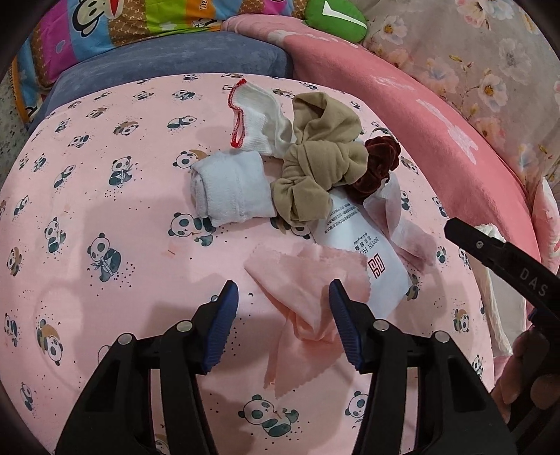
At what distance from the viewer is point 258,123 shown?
0.457ft

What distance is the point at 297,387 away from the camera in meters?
0.11

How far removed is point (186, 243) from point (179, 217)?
22mm

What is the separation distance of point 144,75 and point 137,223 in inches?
15.85

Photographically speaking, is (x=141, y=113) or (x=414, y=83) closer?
(x=141, y=113)

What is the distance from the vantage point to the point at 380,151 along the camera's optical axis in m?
0.15

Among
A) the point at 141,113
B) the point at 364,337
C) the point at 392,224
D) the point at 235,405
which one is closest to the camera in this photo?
the point at 364,337

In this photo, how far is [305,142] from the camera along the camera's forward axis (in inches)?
5.33

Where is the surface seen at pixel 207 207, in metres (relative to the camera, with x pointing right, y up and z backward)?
(-0.047, 0.013, -0.126)

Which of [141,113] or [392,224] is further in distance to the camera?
[141,113]

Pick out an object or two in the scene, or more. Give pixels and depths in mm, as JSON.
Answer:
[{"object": "dark red scrunchie", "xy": [376, 165], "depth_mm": 151}, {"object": "pink cloth", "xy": [312, 291], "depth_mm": 124}, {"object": "tan cloth", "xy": [315, 165], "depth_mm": 135}, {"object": "rolled white sock", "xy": [233, 191], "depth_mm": 129}, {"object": "white packet", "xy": [387, 288], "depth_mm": 153}, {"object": "red-trimmed white sock", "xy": [259, 116], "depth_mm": 139}]

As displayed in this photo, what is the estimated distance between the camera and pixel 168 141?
0.18 metres

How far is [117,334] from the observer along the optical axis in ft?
0.30

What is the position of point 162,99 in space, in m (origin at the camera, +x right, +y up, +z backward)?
(-0.161, 0.171, -0.212)

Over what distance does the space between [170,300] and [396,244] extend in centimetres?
18.4

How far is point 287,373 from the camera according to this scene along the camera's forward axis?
111 millimetres

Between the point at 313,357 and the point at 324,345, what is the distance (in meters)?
0.01

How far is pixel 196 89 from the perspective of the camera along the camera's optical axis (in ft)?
0.78
